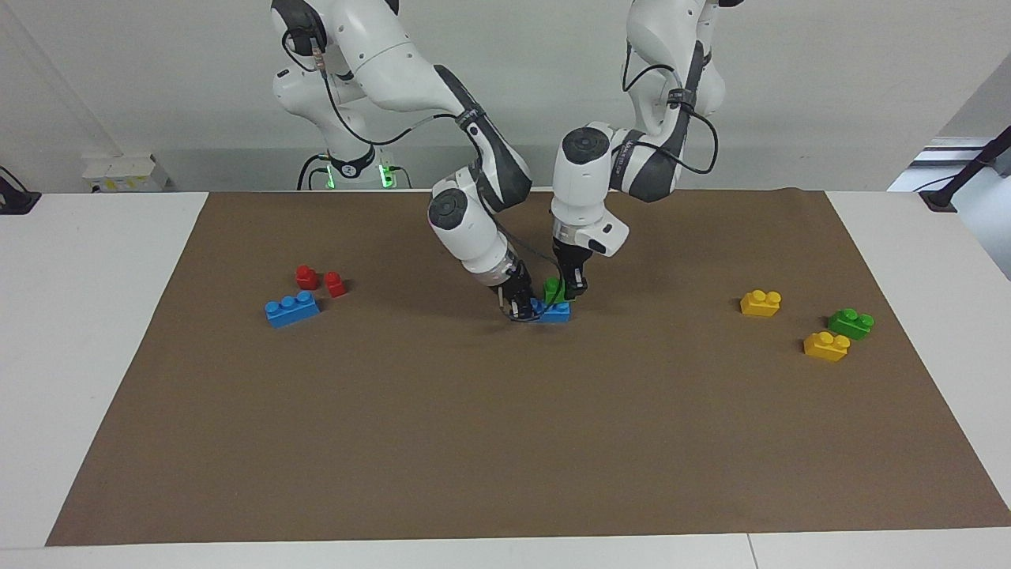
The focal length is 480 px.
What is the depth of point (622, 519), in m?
0.80
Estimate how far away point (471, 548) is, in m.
0.77
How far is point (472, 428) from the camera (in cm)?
88.4
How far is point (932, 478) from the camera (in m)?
0.85
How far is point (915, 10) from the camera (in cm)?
153.8
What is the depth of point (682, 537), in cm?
78.3
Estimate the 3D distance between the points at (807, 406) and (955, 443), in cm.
26.0
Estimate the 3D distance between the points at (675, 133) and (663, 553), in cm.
65.9
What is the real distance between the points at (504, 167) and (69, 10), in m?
1.55
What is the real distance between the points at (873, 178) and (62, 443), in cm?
284.0
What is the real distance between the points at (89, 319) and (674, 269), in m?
1.25
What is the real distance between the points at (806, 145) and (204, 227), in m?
2.16
